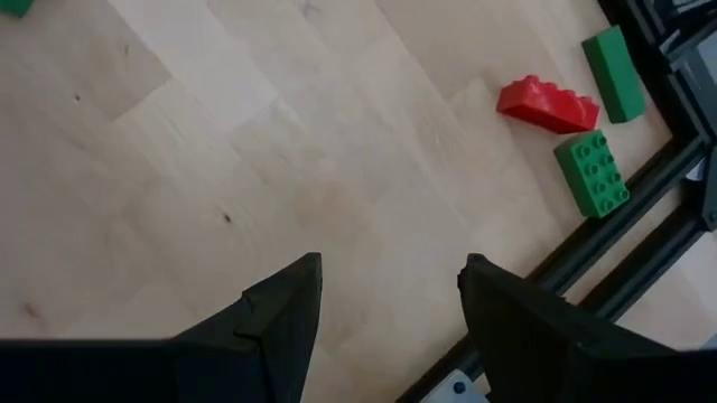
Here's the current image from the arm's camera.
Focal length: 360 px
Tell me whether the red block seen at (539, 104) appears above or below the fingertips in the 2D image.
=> Above
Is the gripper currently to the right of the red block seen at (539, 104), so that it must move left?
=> Nope
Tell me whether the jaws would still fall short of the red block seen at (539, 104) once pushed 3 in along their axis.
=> Yep
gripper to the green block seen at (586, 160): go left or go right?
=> Right
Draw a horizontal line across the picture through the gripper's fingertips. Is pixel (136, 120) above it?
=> Yep
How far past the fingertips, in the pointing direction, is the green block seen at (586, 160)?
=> ~7.1 in
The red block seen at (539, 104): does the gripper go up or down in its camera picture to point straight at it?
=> Up
